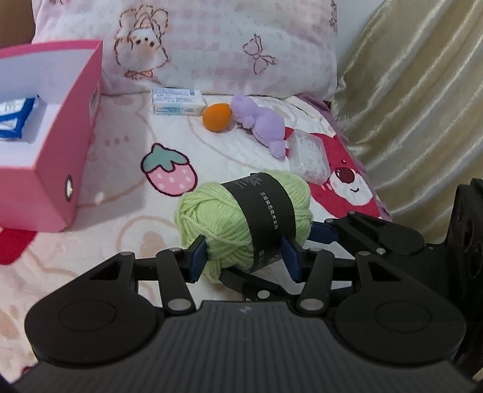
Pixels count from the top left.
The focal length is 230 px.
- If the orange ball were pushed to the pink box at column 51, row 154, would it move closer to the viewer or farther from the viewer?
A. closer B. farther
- A
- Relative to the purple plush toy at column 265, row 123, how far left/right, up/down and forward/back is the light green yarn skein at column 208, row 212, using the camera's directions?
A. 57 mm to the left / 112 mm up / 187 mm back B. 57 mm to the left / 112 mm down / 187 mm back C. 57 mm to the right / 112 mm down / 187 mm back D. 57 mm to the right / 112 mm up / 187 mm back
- B
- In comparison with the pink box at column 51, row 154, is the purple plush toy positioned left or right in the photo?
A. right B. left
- A
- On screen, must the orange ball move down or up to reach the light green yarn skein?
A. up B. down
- B
